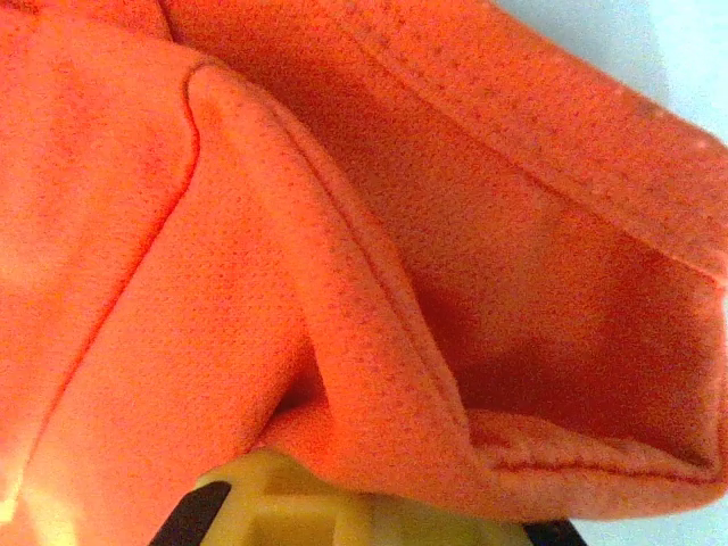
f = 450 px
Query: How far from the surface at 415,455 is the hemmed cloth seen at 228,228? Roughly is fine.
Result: That's roughly 54 mm.
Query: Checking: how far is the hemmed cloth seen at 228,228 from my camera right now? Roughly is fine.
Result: I'd say 87 mm.
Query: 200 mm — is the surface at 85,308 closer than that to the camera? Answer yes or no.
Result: Yes
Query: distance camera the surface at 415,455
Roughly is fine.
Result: Maybe 63 mm.
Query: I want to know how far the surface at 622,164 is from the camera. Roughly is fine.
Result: 86 mm, roughly.
